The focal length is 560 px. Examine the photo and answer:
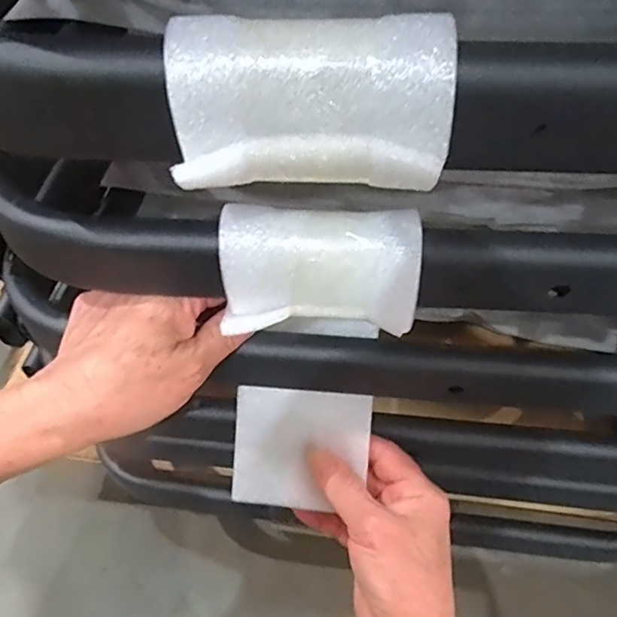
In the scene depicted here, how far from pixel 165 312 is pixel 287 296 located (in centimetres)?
6.1

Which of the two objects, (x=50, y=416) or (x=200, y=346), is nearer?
(x=50, y=416)

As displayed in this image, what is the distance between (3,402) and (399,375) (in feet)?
0.62

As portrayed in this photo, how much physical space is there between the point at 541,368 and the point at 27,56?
0.26 meters

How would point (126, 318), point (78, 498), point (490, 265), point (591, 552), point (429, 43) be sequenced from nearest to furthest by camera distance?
1. point (429, 43)
2. point (490, 265)
3. point (126, 318)
4. point (591, 552)
5. point (78, 498)

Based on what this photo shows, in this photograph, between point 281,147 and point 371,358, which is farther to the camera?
point 371,358

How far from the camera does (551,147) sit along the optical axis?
0.17 metres

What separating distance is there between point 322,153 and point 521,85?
58 millimetres

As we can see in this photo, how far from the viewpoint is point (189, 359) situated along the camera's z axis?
25.7 centimetres

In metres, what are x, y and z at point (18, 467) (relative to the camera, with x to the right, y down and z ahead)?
(-0.121, 0.066, 0.234)

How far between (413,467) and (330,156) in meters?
0.21

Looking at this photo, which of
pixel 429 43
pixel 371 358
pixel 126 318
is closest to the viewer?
pixel 429 43

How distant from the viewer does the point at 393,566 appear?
280mm

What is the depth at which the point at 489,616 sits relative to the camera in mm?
577

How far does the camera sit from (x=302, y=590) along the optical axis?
58.2 cm

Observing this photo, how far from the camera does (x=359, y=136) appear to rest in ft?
0.53

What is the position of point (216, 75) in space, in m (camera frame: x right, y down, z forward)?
(-0.026, -0.065, 0.155)

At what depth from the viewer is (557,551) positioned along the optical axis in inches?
18.57

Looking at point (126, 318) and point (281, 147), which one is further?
point (126, 318)

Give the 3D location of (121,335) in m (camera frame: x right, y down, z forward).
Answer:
(-0.083, 0.012, 0.248)

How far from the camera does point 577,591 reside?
1.896ft

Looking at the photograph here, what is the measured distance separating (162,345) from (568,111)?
0.18 meters

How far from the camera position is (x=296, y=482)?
33.5 cm
